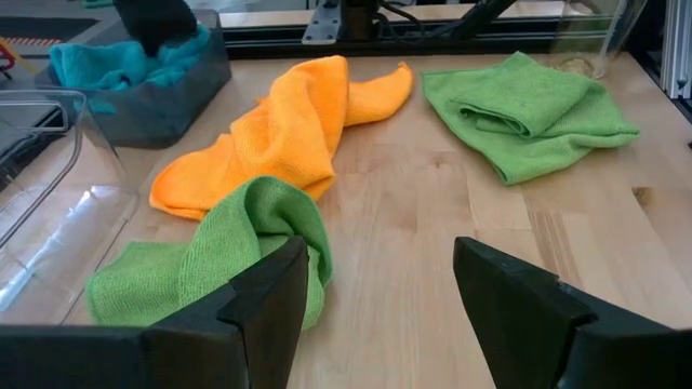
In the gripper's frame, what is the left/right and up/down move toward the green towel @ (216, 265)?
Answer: 9.6 centimetres left and 6.2 centimetres down.
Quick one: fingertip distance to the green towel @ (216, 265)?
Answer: 15.2 centimetres.
